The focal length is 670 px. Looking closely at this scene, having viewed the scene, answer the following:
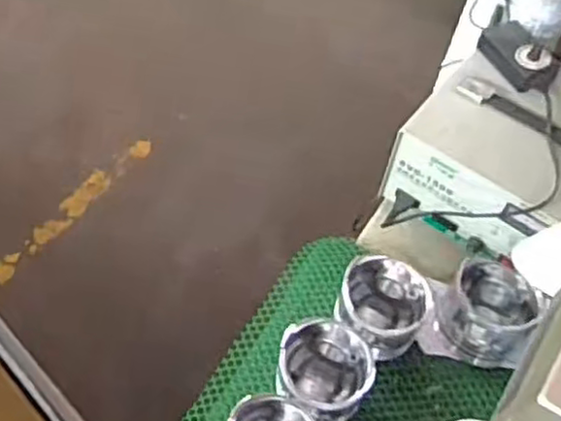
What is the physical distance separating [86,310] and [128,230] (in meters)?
0.236

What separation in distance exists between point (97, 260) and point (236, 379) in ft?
3.035

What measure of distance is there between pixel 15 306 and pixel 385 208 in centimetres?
98.8

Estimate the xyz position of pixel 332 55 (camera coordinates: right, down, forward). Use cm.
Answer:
(15.1, -47.6, 203.7)

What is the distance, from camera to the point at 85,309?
151.6 centimetres

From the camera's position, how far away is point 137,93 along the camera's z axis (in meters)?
1.961

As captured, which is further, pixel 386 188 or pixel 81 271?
pixel 81 271

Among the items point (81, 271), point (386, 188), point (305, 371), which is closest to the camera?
point (305, 371)

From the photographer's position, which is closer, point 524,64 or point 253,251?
point 524,64

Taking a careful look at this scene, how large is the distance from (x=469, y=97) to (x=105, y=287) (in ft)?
3.358

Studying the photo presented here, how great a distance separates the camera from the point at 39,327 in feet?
4.873

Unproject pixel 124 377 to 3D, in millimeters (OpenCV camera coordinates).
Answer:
(-347, 364, 1477)

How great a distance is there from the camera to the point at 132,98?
1.950 metres

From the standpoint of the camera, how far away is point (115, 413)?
1.455 meters

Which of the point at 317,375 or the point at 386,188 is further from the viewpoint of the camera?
the point at 386,188

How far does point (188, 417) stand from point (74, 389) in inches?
32.82

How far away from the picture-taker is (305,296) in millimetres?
806

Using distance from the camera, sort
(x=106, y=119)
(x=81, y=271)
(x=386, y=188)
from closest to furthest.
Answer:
1. (x=386, y=188)
2. (x=81, y=271)
3. (x=106, y=119)

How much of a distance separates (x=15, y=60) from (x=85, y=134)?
351 mm

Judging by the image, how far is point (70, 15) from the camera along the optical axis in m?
1.994

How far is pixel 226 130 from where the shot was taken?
197.3 centimetres

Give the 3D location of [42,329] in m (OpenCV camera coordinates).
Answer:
(-0.542, 0.268, 1.485)

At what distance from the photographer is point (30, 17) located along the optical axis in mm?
1963
